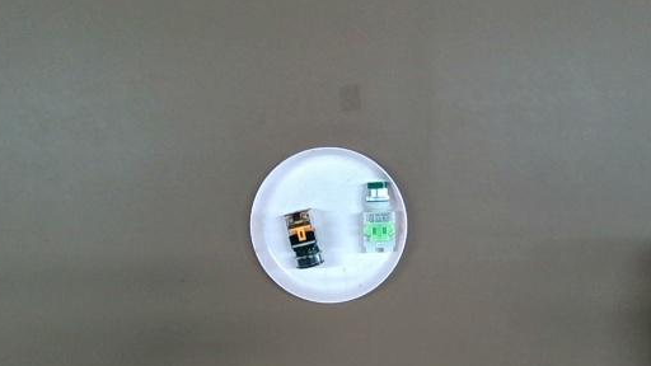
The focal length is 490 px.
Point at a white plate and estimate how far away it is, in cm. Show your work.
Location: (323, 179)
Endpoints: (251, 225), (406, 225)
Size in the image = 406 − 251 = 155 px
Actual size ≈ 18.4 cm
Distance from the camera = focal length × actual size / size in the image = 490 × 18.4 / 155 = 58.2 cm
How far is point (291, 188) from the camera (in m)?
0.590
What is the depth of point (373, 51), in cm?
57.4
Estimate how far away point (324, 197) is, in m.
0.592
